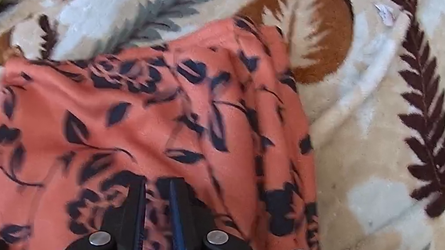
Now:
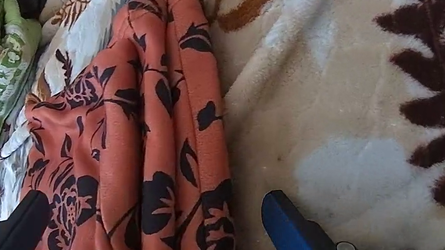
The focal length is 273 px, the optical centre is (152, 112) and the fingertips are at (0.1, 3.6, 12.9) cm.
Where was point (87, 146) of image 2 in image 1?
[156, 141]
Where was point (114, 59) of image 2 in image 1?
[225, 65]
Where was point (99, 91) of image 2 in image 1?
[170, 86]
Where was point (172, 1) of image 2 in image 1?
[267, 38]
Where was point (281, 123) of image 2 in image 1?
[337, 162]
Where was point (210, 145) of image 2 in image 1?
[309, 167]
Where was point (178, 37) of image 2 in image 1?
[276, 71]
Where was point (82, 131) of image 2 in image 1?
[128, 120]
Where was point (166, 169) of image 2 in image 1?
[290, 181]
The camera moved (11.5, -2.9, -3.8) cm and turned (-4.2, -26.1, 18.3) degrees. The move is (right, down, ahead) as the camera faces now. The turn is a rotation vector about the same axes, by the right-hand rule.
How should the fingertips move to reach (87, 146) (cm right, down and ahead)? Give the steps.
Same point in image 1: (156, 141)
Lens distortion: small
With the camera's turn undone = (156, 141) rotated by (4.2, 26.1, -18.3) degrees = (295, 99)
Shift in x = 295 - 87 = 208 px
Pixels from centre = 295 - 152 = 143 px
Depth = (focal length * move right - pixels from centre * move ahead) / shift = (273 * 11.5 - 143 * (-3.8)) / 208 = (3139.5 - (-543.4)) / 208 = 3682.9 / 208 = 17.7 cm
Right of the camera: about -4.4 cm
Down from the camera: about 2.3 cm
Offset = (right, down, depth) - fingertips = (-4.4, 2.3, 17.7) - (0.1, 3.6, 12.9) = (-4.5, -1.3, 4.8) cm
Would closing now pinch that exact spot? no
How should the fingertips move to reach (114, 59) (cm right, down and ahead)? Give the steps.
Same point in image 1: (225, 65)
Lens distortion: small
With the camera's turn undone = (225, 65) rotated by (4.2, 26.1, -18.3) degrees = (360, -21)
Shift in x = 360 - 114 = 246 px
Pixels from centre = 360 - 152 = 208 px
Depth = (focal length * move right - pixels from centre * move ahead) / shift = (273 * 11.5 - 208 * (-3.8)) / 246 = (3139.5 - (-790.4)) / 246 = 3929.9 / 246 = 16.0 cm
Right of the camera = (x - centre x) * depth / focal length = (114 - 152) * 16.0 / 273 = -2.2 cm
Down from the camera = (y - centre y) * depth / focal length = (59 - 112) * 16.0 / 273 = -3.1 cm
Offset = (right, down, depth) - fingertips = (-2.2, -3.1, 16.0) - (0.1, 3.6, 12.9) = (-2.3, -6.7, 3.1) cm
Would closing now pinch that exact spot? no
